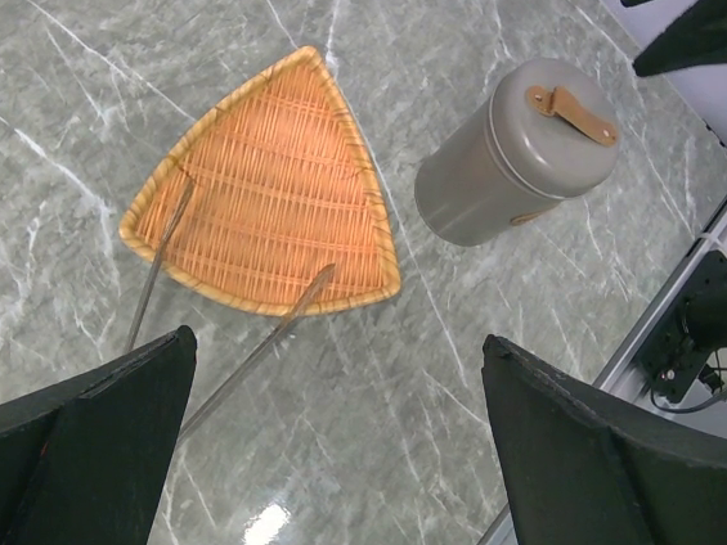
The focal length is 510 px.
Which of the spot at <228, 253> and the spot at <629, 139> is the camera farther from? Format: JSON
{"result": "spot at <629, 139>"}
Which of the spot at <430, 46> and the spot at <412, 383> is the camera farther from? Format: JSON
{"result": "spot at <430, 46>"}
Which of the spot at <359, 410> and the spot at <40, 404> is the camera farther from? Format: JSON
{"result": "spot at <359, 410>"}
